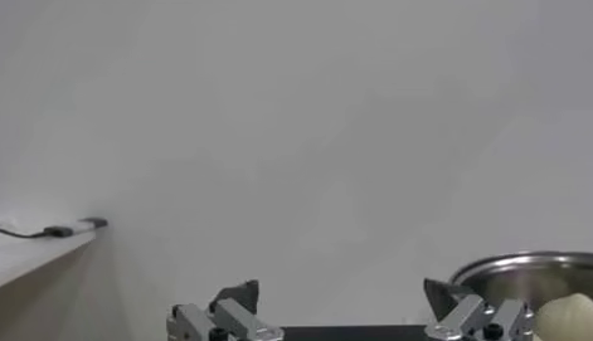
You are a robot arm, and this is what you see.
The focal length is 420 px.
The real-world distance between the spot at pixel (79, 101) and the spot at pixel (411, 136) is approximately 501 millimetres.
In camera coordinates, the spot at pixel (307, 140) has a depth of 624 millimetres.
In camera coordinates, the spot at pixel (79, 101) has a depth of 646 millimetres.
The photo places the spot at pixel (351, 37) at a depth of 601 millimetres.
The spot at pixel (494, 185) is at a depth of 608 millimetres.
